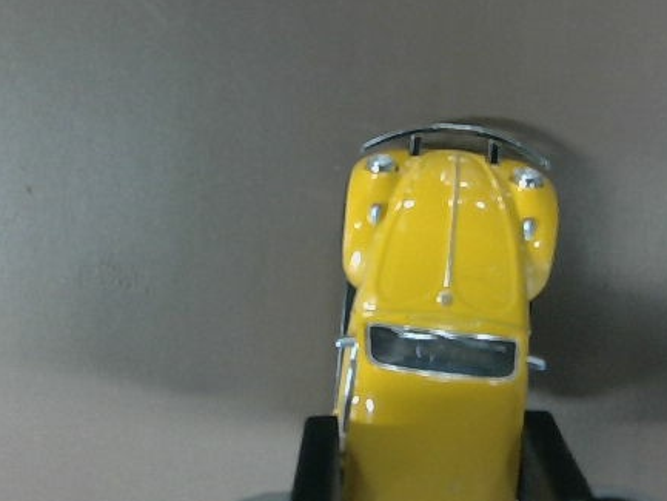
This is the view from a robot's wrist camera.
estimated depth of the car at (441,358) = 0.143 m.
